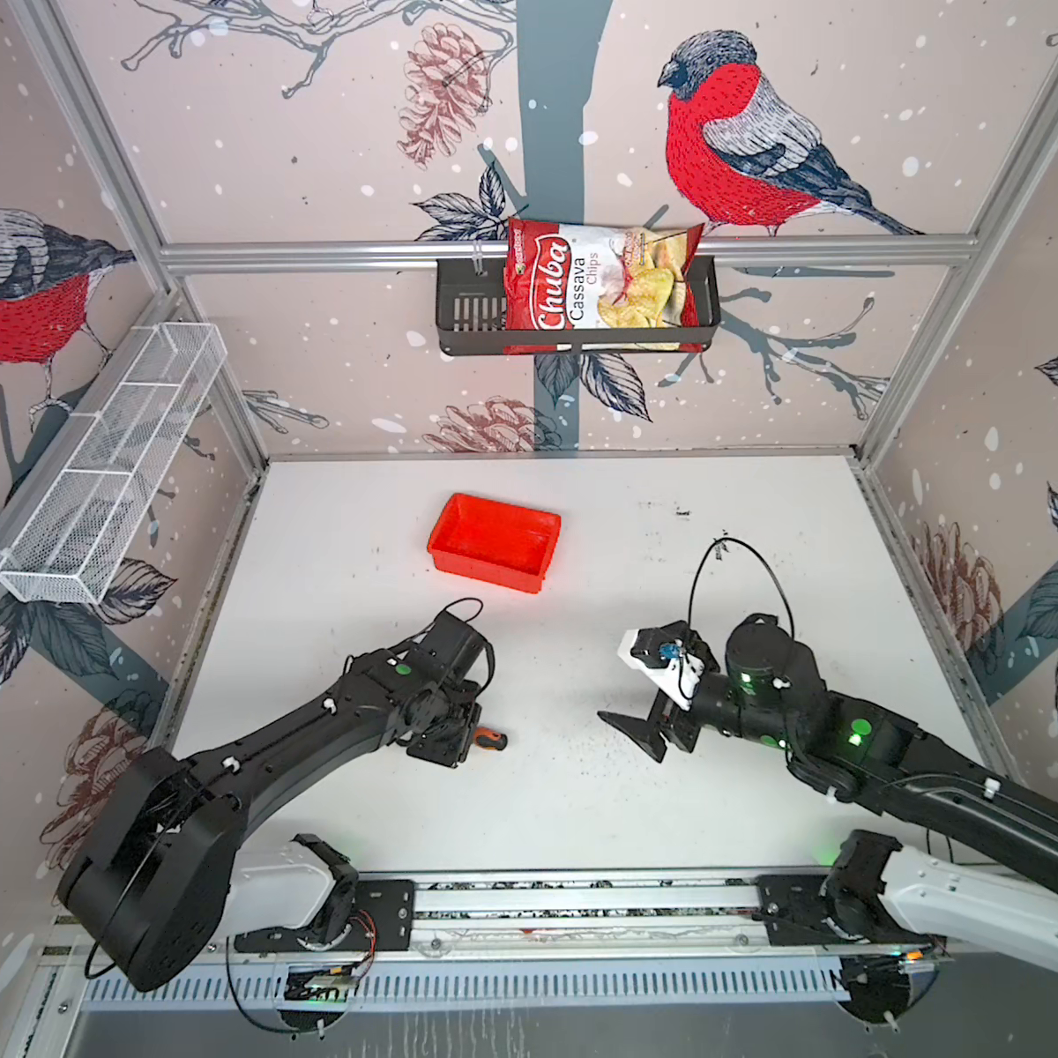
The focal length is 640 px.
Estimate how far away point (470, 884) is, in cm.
78.0
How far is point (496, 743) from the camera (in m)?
0.836
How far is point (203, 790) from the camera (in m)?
0.440
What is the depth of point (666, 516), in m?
1.140
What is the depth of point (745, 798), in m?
0.829
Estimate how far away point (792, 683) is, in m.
0.537
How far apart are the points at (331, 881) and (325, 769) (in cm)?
18.9
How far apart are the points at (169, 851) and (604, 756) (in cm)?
55.5
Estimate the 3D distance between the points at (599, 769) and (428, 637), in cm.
33.7
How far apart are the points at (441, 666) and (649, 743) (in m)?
0.226
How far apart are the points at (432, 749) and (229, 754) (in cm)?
32.2
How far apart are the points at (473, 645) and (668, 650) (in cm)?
22.3
